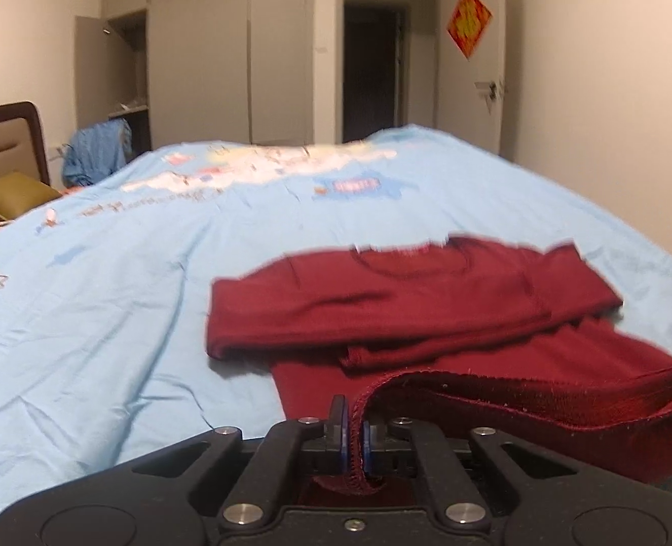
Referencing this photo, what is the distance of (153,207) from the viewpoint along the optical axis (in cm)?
87.9

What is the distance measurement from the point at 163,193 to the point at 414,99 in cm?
353.1

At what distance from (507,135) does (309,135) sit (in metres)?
1.507

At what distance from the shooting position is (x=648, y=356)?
0.277 m

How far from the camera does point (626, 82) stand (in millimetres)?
1303

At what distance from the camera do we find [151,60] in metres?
2.404

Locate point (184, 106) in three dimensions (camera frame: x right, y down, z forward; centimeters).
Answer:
(-118.3, -132.0, 260.6)

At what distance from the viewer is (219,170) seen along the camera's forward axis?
130.3 centimetres

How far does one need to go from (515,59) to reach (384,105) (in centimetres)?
209.9

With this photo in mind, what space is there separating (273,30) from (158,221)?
2421 millimetres

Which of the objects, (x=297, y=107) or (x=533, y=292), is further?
(x=297, y=107)

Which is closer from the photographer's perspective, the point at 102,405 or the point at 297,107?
the point at 102,405

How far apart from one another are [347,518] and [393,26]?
4844 mm

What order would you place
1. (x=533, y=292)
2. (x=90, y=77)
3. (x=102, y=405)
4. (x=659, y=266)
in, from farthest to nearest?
(x=90, y=77), (x=659, y=266), (x=533, y=292), (x=102, y=405)

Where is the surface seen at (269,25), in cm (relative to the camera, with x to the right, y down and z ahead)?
(-52.2, -189.8, 241.2)

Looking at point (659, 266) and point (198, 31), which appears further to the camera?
point (198, 31)

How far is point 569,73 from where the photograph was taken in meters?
1.725

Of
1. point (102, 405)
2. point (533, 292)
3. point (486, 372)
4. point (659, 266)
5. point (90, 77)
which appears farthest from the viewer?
point (90, 77)

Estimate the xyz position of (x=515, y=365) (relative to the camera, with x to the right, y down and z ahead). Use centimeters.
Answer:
(16.1, 8.1, 30.8)

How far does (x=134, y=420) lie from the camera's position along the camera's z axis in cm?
25.7

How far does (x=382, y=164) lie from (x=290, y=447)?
46.00 inches

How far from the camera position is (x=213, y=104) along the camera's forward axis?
8.619 feet

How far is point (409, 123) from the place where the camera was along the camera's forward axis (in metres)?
3.969
